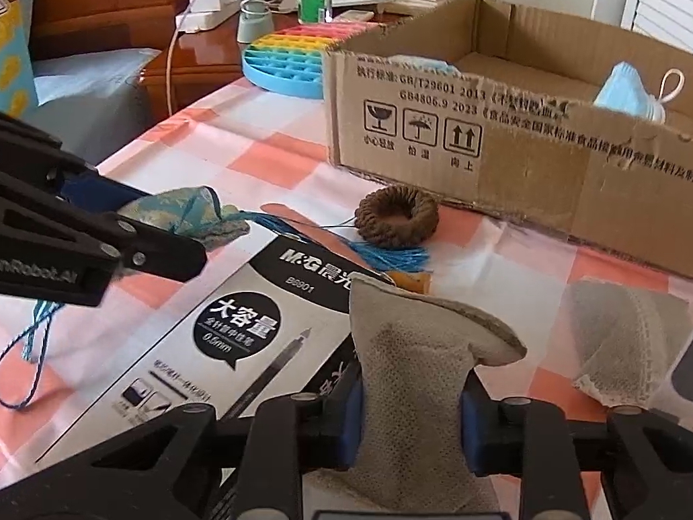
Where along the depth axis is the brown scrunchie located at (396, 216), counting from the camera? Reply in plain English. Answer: From the viewpoint of this photo, the brown scrunchie located at (396, 216) is 0.27 metres away.
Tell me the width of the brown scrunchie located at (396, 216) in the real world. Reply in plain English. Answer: The brown scrunchie located at (396, 216) is roughly 0.04 metres across.
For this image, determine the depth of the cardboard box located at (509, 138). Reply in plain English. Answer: From where the picture was taken, the cardboard box located at (509, 138) is about 0.25 metres away.
